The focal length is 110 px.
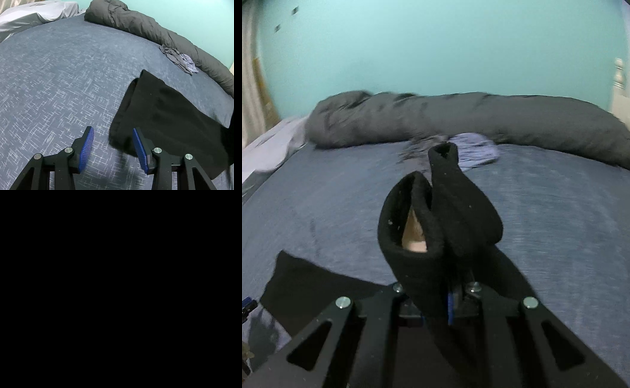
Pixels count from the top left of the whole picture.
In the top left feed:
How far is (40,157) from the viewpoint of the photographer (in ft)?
0.18

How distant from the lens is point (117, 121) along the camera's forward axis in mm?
193

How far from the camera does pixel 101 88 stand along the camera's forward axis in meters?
0.24

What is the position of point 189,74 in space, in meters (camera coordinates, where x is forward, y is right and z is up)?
(0.549, 0.441, 0.131)

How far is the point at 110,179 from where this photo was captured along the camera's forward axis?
0.399ft

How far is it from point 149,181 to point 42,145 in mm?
178

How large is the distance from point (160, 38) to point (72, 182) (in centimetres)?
83.5

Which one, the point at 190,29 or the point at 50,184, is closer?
the point at 50,184

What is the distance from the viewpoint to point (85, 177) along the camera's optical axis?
11.3cm

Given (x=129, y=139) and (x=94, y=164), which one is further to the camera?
(x=129, y=139)

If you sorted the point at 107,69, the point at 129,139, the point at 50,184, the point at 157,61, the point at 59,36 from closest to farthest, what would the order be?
the point at 50,184, the point at 129,139, the point at 107,69, the point at 59,36, the point at 157,61

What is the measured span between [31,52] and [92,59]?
21.2cm

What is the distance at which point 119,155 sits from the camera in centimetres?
15.4

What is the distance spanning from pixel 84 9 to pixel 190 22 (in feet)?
3.75

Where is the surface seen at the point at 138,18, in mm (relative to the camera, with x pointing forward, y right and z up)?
(615, 152, 536)

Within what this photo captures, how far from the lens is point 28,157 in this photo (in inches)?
3.82

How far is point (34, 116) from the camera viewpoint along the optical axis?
144 mm

